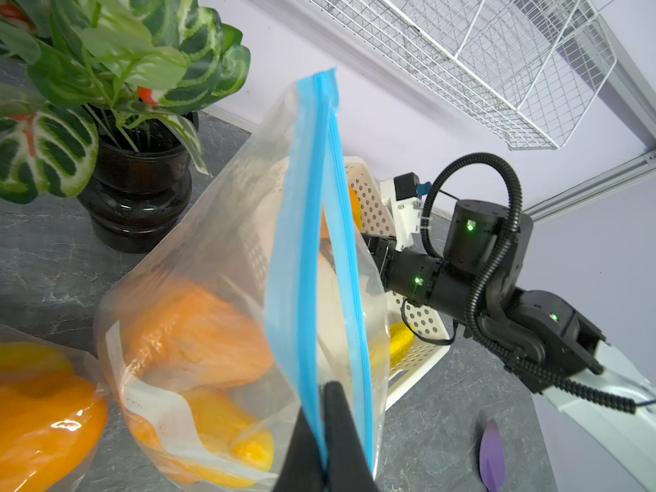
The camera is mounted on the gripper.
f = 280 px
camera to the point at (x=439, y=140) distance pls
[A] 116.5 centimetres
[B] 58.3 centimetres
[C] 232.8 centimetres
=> [B] 58.3 centimetres
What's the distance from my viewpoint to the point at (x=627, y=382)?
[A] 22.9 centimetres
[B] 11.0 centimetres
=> [A] 22.9 centimetres
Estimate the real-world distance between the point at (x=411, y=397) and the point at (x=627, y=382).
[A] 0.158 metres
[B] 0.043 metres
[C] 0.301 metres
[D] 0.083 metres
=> [C] 0.301 metres
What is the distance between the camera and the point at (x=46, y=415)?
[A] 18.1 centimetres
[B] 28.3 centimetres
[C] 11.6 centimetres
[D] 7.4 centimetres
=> [A] 18.1 centimetres
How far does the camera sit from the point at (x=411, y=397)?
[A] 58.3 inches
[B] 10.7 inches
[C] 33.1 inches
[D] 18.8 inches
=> [D] 18.8 inches
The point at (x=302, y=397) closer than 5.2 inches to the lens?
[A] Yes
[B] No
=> [A] Yes
